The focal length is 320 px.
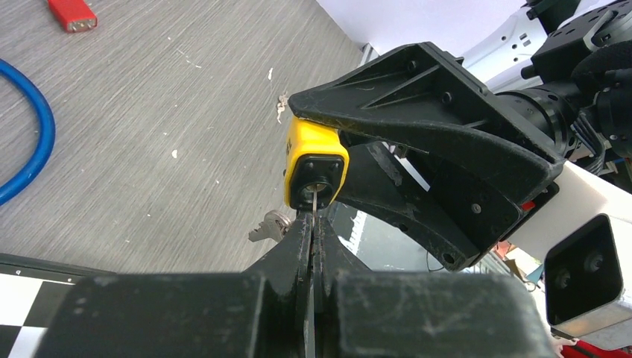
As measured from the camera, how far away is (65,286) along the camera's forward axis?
0.28 metres

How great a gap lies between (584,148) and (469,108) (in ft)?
0.33

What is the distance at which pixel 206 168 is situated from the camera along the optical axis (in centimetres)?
42.1

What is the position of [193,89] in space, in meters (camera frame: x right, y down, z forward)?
(-0.169, -0.124, 0.444)

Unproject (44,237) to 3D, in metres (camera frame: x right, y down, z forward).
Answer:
(-0.251, 0.053, 0.294)

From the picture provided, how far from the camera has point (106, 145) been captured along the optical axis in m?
0.35

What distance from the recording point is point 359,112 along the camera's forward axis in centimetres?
16.0

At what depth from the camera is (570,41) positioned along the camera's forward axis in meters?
0.22

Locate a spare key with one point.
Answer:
(272,224)

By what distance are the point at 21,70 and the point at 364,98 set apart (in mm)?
363

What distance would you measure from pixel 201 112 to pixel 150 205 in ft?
0.48

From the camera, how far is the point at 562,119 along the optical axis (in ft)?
0.61

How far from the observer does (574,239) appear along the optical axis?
144 millimetres

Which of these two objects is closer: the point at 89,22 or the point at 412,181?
the point at 412,181

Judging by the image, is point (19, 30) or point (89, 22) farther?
point (89, 22)

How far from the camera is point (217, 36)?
1.639 feet

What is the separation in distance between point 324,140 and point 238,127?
0.34m

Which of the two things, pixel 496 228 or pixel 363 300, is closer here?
pixel 363 300
